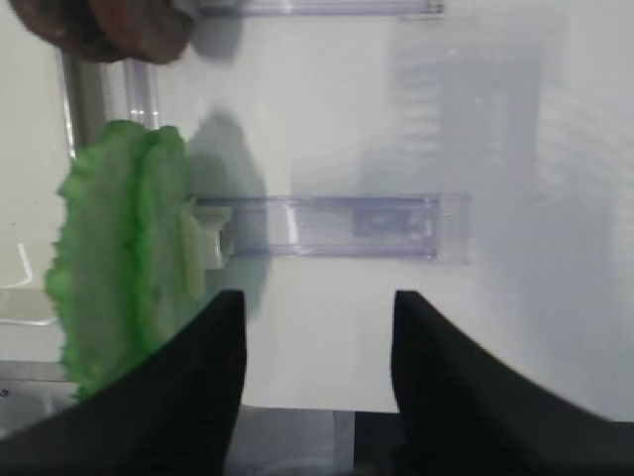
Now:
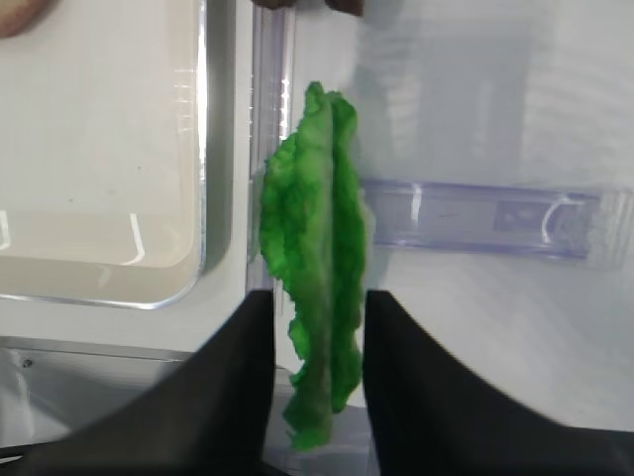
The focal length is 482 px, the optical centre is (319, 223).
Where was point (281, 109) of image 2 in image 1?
hidden
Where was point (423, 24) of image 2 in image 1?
[263, 64]
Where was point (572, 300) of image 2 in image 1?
[431, 295]
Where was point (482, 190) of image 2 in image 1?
[337, 202]
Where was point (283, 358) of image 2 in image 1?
hidden
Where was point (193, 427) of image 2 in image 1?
on the gripper
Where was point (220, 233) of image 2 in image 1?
hidden
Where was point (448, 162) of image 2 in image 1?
[303, 179]
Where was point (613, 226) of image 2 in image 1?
[455, 226]
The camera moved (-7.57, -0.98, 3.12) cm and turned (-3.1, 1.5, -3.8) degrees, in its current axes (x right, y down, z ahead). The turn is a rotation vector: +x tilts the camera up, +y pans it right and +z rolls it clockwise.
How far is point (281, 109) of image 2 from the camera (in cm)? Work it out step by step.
Same point in image 1: hidden, so can't triangulate
Estimated depth ≈ 22.9 cm
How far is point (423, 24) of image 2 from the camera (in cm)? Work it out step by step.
Same point in image 1: (263, 64)
Lens distortion: small
With the camera's turn undone = (263, 64) rotated by (3.1, -1.5, 3.8) degrees = (261, 30)
Shift in x = 261 - 423 = -162 px
Pixels from centre = 261 - 319 = -58 px
Depth = (focal length * move right - pixels from centre * move ahead) / shift = (482 * (-7.57) - (-58) * 3.12) / (-162) = (-3648.74 - (-180.96)) / (-162) = -3467.78 / (-162) = 21.4 cm
